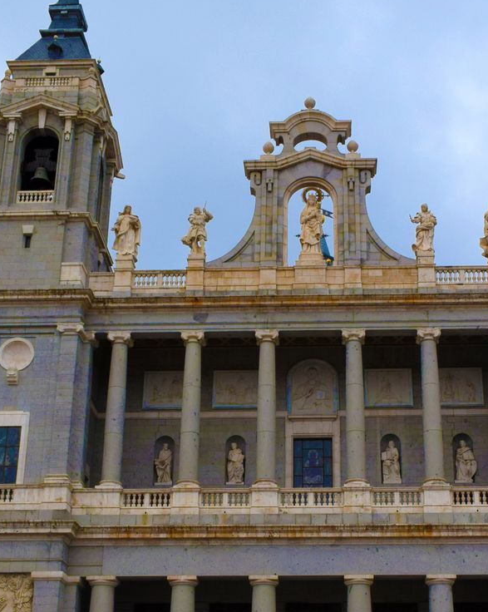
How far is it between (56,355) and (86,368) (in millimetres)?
1007

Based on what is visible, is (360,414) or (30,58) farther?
(30,58)

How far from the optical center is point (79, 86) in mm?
37472

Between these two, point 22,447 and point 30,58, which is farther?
point 30,58

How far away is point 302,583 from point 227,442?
16.3ft

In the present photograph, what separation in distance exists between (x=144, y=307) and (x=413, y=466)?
9531mm

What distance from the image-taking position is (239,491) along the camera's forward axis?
105ft

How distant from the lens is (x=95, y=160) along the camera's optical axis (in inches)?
1458

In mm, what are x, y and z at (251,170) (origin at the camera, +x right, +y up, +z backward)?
(247, 4390, -36497)

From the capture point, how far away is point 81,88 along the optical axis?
3747 cm

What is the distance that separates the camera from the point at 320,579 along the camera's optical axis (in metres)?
31.6

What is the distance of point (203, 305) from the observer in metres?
34.2

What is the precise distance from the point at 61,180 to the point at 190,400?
27.3ft

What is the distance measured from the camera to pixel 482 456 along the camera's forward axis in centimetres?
3441

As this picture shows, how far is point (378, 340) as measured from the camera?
34.6 meters

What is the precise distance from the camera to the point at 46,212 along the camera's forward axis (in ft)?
116

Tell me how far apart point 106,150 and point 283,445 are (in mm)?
11951

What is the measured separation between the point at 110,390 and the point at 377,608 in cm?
1022

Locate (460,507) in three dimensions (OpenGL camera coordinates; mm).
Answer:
(6029, -5628, -31180)

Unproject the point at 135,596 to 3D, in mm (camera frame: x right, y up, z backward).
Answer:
(-3224, -8624, -33653)
